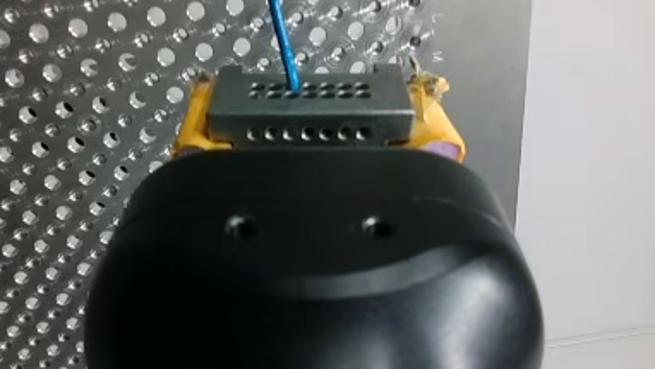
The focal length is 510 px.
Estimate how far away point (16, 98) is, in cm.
27.7
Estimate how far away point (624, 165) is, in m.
1.024
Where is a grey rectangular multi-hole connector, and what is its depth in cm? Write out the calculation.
Location: (348, 108)
Edges: (209, 107), (412, 105)
Span in the image = sqrt((412 - 209)^2 + (107 - 105)^2) = 203 px
Physical span: about 4.8 cm
Distance from the camera = focal length * physical span / span in the image = 510 * 4.8 / 203 = 12.1 cm
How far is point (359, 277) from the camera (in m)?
0.065
